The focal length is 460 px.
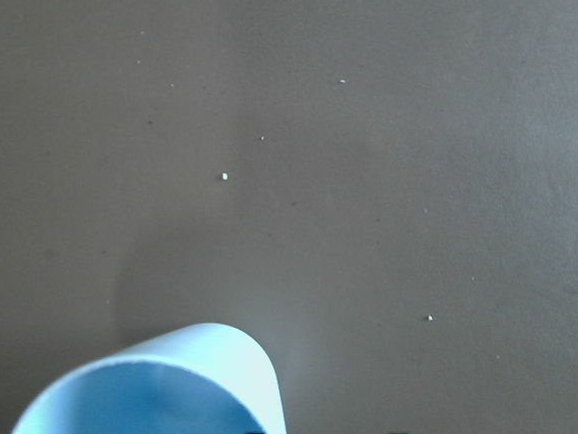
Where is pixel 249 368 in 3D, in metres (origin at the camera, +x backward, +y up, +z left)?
(-0.158, -0.051, 0.013)

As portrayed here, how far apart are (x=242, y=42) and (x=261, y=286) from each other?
4.21 inches

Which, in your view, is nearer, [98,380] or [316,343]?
[98,380]

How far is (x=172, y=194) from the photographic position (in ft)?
0.67

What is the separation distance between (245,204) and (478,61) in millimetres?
117

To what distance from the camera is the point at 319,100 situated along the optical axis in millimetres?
200

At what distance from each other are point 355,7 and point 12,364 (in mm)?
218

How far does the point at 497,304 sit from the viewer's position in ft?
0.65

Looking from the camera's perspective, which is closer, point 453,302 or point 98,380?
point 98,380

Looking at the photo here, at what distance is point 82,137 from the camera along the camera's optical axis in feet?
0.67

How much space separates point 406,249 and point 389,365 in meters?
0.05

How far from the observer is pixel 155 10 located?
204mm

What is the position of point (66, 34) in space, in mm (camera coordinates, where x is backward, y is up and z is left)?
(-206, 82, 100)

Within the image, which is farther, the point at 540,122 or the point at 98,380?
the point at 540,122

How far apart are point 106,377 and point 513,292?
0.17m

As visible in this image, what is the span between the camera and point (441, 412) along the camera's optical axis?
0.20 m

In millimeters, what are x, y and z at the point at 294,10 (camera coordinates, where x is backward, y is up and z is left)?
(-201, 90, -2)

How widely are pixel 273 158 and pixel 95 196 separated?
8.1cm

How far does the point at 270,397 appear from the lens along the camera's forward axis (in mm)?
156

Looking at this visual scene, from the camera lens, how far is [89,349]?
0.671 ft

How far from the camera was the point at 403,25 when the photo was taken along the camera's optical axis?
0.20 meters
